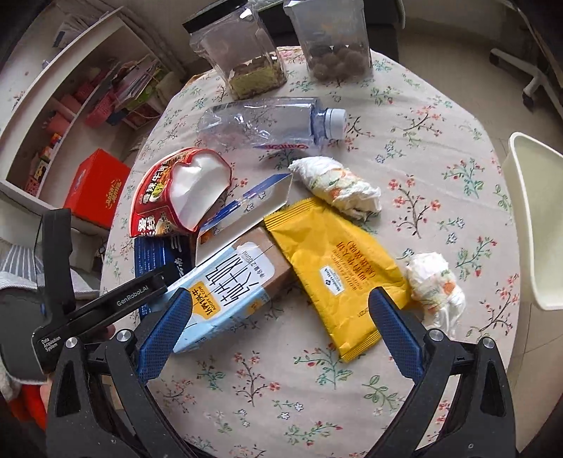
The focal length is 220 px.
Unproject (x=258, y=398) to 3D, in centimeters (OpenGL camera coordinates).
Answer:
(-2.2, -15.8, -15.9)

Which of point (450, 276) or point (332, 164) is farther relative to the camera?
point (332, 164)

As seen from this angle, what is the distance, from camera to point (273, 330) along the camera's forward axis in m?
0.18

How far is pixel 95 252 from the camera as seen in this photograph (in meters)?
0.81

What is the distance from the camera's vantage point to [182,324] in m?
0.10

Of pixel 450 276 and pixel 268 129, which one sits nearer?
pixel 450 276

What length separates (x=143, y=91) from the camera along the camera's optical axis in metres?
0.77

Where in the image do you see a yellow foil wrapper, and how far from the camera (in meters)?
[334, 268], 0.165 meters

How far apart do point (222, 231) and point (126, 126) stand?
4.813 feet

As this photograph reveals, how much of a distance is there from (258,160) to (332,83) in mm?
152

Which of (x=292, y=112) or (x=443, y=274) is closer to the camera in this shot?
(x=443, y=274)

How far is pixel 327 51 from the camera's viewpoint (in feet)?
0.67

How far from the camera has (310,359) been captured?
0.16m

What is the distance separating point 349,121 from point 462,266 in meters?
0.19

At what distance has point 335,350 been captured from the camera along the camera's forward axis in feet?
0.51

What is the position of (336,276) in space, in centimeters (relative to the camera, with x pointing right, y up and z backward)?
(4.2, -3.5, -16.2)

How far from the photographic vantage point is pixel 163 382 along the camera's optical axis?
19.6 centimetres

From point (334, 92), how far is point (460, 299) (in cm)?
26.2
